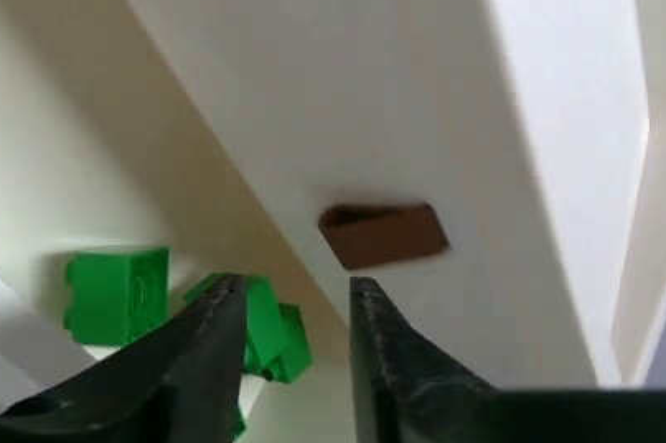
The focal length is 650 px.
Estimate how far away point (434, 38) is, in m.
0.138
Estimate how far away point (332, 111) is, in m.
0.167
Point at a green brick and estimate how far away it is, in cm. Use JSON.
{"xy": [117, 284], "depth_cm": 21.4}
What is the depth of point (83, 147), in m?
0.234
